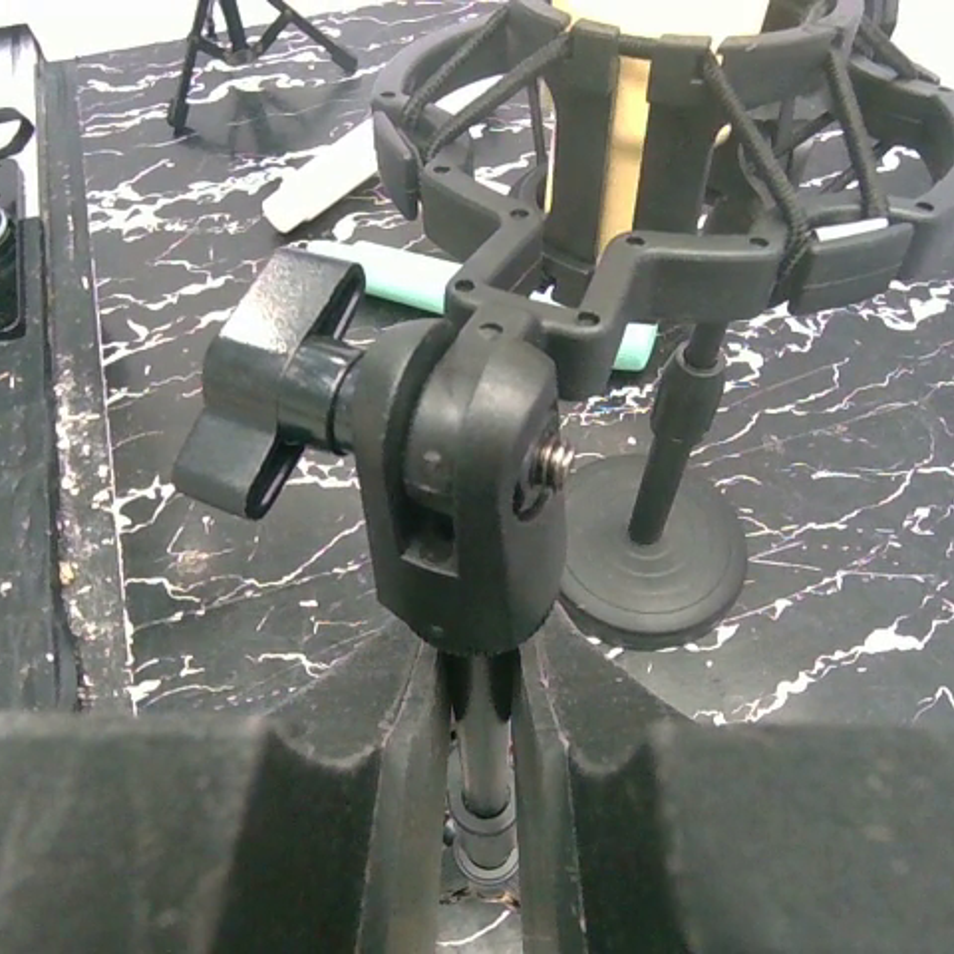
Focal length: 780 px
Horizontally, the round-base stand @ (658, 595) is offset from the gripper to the right.
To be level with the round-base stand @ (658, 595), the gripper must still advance 12.5 centimeters.
